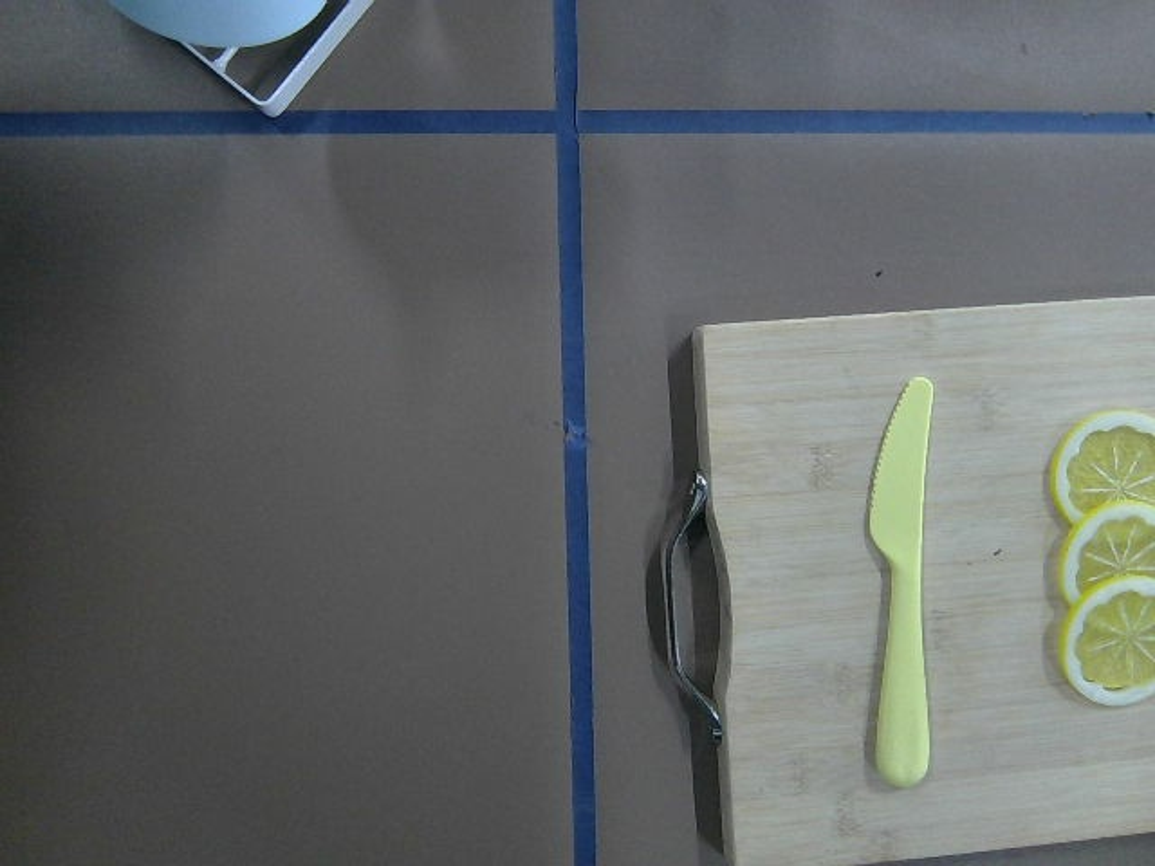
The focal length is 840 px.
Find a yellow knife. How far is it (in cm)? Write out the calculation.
Pixel: (899, 578)
Endpoints: (898, 787), (902, 392)
Size in the image = sqrt((902 - 898)^2 + (787 - 392)^2) = 395 px
True size: about 17.1 cm
Depth = focal length * true size / size in the image = 840 * 17.1 / 395 = 36.4 cm
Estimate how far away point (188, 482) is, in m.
0.353
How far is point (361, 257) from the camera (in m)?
0.357
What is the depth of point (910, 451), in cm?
36.1
